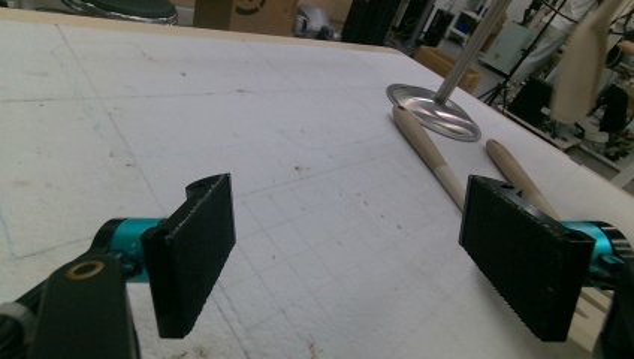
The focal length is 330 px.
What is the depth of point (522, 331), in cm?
20.4
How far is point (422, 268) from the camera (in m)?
0.218
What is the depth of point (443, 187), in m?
0.310
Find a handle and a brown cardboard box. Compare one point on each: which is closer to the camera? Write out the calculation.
Handle: at (413, 130), depth ≈ 35.5 cm
Brown cardboard box: at (260, 17), depth ≈ 177.1 cm
Depths: 35.5 < 177.1
Answer: handle
